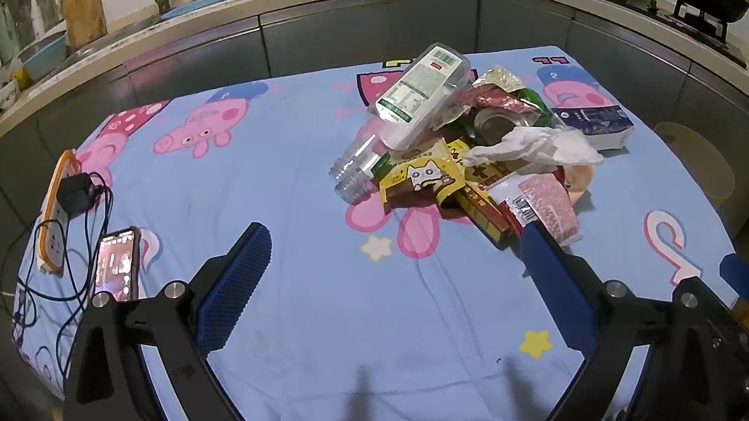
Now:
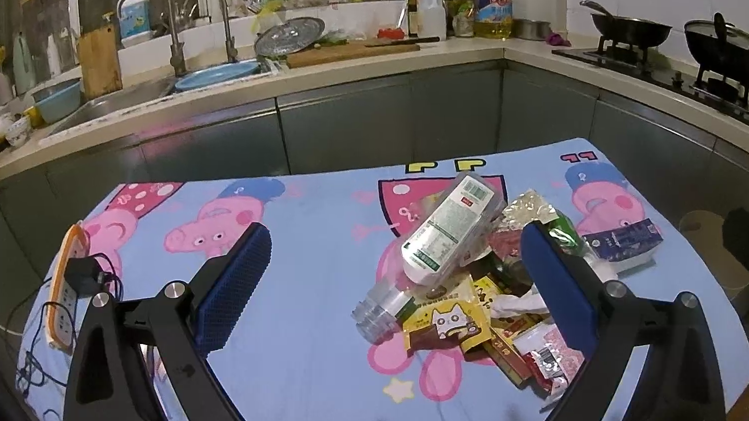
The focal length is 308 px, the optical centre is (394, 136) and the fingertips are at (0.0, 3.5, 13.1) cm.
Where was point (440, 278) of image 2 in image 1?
[413, 133]
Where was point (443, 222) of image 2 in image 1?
[414, 81]
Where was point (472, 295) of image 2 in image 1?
[446, 154]
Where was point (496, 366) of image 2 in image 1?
[473, 224]
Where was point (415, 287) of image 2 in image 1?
[391, 151]
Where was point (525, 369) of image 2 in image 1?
[502, 220]
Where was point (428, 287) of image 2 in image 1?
[403, 150]
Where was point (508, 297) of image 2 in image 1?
[480, 148]
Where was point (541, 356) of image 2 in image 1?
[517, 204]
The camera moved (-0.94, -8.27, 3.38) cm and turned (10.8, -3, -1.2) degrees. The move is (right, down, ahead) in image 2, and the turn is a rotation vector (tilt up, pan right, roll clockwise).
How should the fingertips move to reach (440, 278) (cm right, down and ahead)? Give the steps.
Same point in image 1: (413, 133)
Lens distortion: too large to triangulate
Depth ~ 27.6 cm
Right of the camera ~ 4.5 cm
Down from the camera ~ 14.0 cm
Offset = (right, down, depth) - fingertips = (4.5, 14.0, 27.6) - (0.0, 3.5, 13.1) = (4.5, 10.5, 14.5) cm
Between the fingers? no
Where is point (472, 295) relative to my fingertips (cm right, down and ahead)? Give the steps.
Same point in image 1: (446, 154)
Lens distortion: too large to triangulate
Depth ~ 27.7 cm
Right of the camera ~ 8.0 cm
Down from the camera ~ 16.3 cm
Offset = (right, down, depth) - fingertips = (8.0, 16.3, 27.7) - (0.0, 3.5, 13.1) = (8.0, 12.8, 14.6) cm
Between the fingers? no
